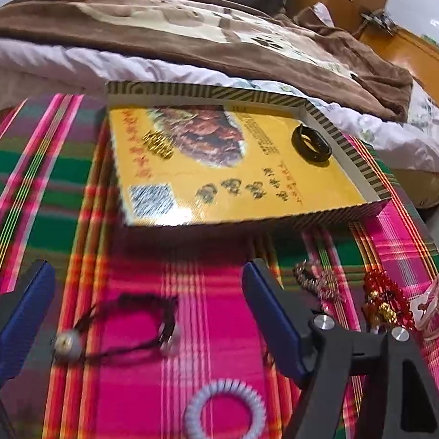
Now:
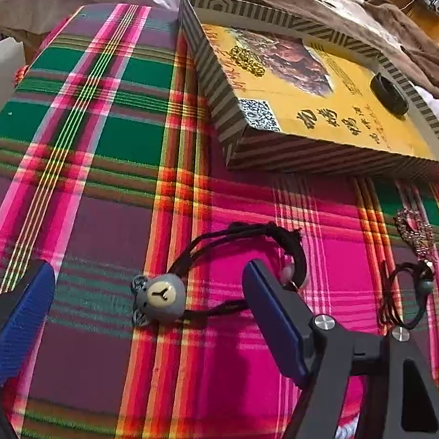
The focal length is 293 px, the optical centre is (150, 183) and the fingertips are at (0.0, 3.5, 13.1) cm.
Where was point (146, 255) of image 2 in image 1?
[59, 318]
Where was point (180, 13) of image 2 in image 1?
[104, 103]
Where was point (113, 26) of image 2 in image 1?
[47, 123]
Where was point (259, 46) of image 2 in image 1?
[175, 124]
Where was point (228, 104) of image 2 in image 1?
[121, 199]
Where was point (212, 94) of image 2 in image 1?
[116, 186]
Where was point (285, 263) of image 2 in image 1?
[160, 324]
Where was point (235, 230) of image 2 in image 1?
[123, 299]
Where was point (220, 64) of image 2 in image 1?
[125, 158]
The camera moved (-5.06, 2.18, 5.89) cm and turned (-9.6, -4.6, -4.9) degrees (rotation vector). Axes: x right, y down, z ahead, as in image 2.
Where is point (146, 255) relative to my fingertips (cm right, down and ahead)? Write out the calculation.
Match in image 1: (59, 318)
Lens distortion: too large to triangulate
Estimated depth ≈ 13.3 cm
Right of the camera = (x − centre x) × depth ÷ focal length = (146 − 150) × 13.3 ÷ 293 = -0.2 cm
Down from the camera = (y − centre y) × depth ÷ focal length = (255 − 183) × 13.3 ÷ 293 = 3.3 cm
From the fingertips = (right, down, depth) − fingertips = (-0.2, 3.3, 13.3) − (0.0, 3.5, 13.1) = (-0.2, -0.2, 0.2) cm
Would the fingertips close on that exact spot? yes
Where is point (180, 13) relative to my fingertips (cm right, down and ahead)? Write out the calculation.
Match in image 1: (104, 103)
Lens distortion: too large to triangulate
Estimated depth ≈ 27.8 cm
Right of the camera ≈ 3.2 cm
Down from the camera ≈ -18.5 cm
From the fingertips = (right, down, depth) − fingertips = (3.2, -18.5, 27.8) − (0.0, 3.5, 13.1) = (3.2, -22.0, 14.7) cm
Would the fingertips close on that exact spot? no
